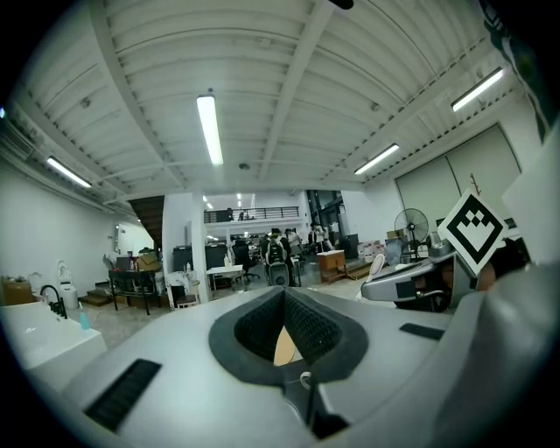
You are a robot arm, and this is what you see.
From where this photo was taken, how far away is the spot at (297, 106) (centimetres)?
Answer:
141.9
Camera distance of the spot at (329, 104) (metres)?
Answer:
1.386
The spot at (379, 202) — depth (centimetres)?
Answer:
383.1
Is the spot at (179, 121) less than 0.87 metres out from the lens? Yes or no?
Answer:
no
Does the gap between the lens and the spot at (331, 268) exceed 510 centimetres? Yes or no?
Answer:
no
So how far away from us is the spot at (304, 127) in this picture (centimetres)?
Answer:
180.4
